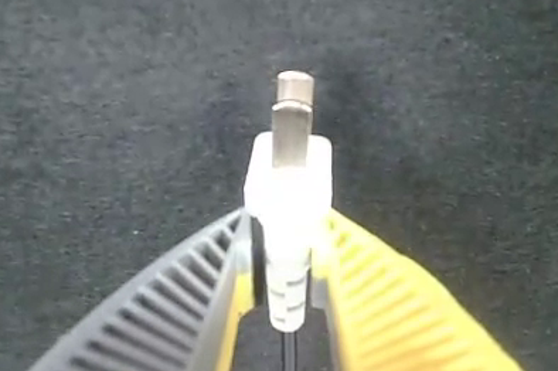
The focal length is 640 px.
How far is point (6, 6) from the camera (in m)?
0.134
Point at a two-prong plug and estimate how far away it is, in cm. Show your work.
Location: (286, 184)
Endpoints: (244, 193), (327, 210)
Span in pixels = sqrt((327 - 244)**2 + (210 - 193)**2) = 85 px
Real span ~ 1.6 cm
Distance from the camera = focal length * real span / span in pixels = 640 * 1.6 / 85 = 12.0 cm
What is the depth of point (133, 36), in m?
0.137
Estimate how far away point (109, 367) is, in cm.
8.4
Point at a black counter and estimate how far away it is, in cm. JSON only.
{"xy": [544, 7], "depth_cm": 13.4}
